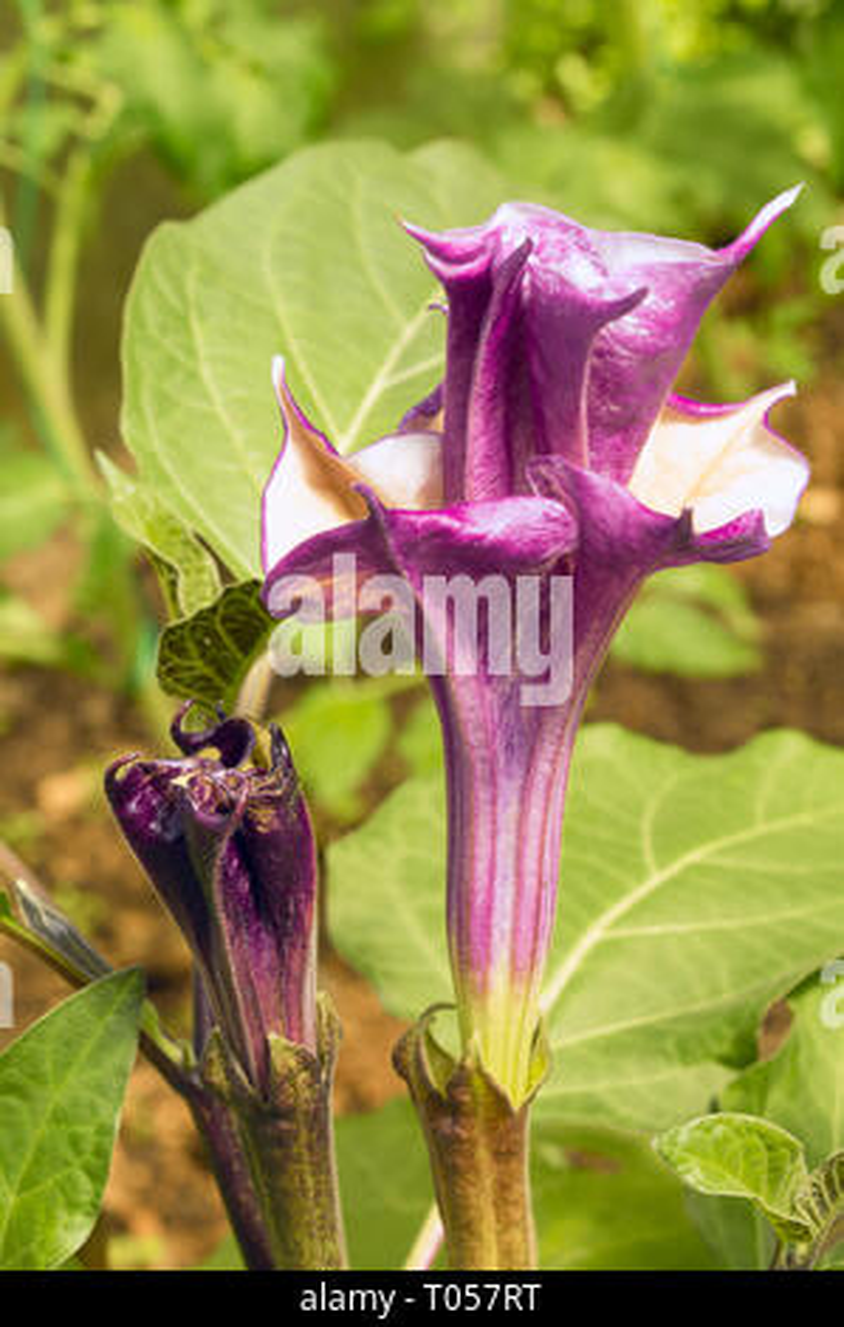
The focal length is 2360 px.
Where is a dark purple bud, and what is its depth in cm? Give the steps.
Location: (232, 876)
Edge pixels: (184, 710), (263, 1085)
Apparent size = √((263 - 184)² + (1085 - 710)²) = 383 px
Real size ≈ 6.5 cm
Depth = focal length · real size / apparent size = 2360 · 6.5 / 383 = 40.1 cm
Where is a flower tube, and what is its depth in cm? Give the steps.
Location: (534, 515)
Edge pixels: (467, 1048), (585, 235)
Apparent size = √((585 - 467)² + (1048 - 235)²) = 822 px
Real size ≈ 13.2 cm
Depth = focal length · real size / apparent size = 2360 · 13.2 / 822 = 37.9 cm
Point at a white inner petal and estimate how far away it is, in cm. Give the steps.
Location: (337, 478)
Edge pixels: (263, 498), (438, 458)
Apparent size = √((438 - 263)² + (498 - 458)²) = 180 px
Real size ≈ 2.9 cm
Depth = focal length · real size / apparent size = 2360 · 2.9 / 180 = 38.0 cm
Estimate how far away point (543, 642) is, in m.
0.390
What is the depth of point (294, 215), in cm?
56.3
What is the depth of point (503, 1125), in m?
0.409
